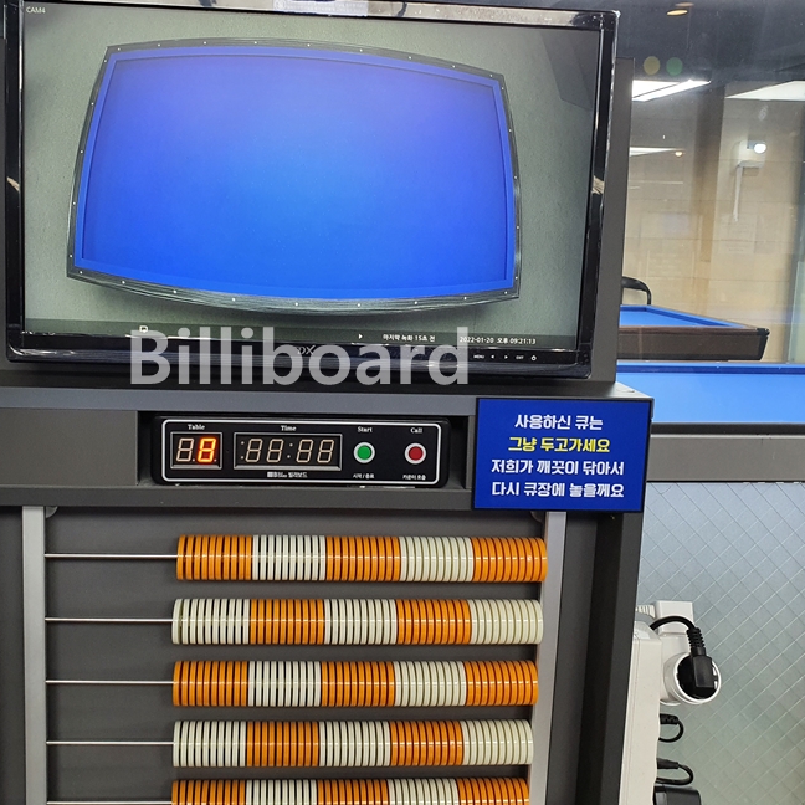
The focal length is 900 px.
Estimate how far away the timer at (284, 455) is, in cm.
78.8
